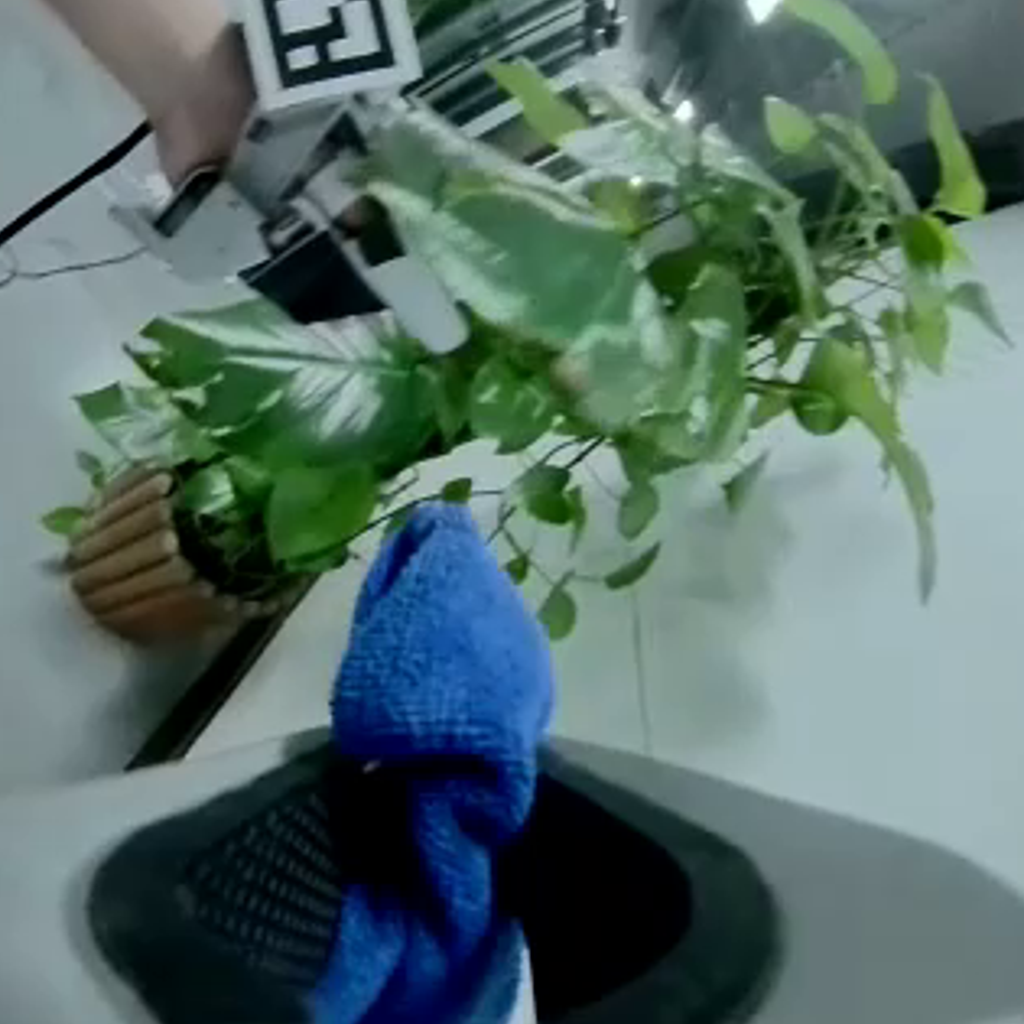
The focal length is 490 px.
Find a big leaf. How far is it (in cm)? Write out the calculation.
Pixel: (284, 391)
Edges: (157, 381), (424, 381)
Apparent size = 424 − 157 = 267 px
Real size ≈ 24.2 cm
Distance from the camera = focal length × real size ÷ apparent size = 490 × 24.2 ÷ 267 = 44.4 cm
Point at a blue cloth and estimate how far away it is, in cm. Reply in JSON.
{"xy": [440, 700], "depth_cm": 7.6}
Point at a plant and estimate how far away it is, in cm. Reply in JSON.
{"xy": [716, 284], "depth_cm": 28.8}
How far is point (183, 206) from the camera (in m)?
0.198
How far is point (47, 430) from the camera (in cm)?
100.4
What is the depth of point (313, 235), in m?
0.218
